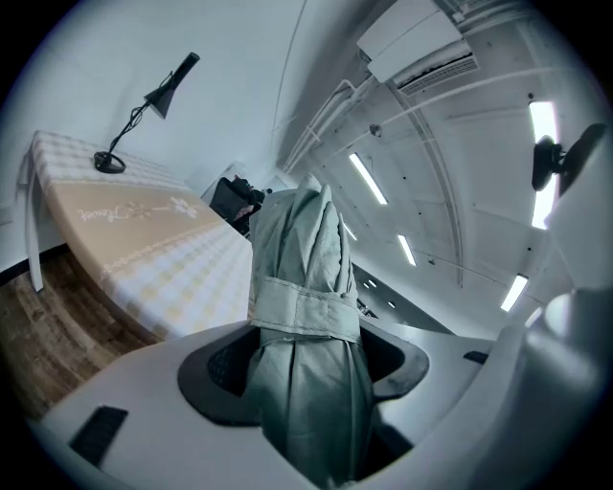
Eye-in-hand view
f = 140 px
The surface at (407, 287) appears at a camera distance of 388.9 cm.
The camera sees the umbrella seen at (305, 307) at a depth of 8.2 cm.
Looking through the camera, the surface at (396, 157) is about 233.6 cm away.
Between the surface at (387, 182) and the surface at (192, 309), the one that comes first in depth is the surface at (192, 309).
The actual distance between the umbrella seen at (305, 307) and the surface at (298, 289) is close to 1.2 cm.
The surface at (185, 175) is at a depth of 121.7 cm.
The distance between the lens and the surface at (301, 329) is 7.5 cm.
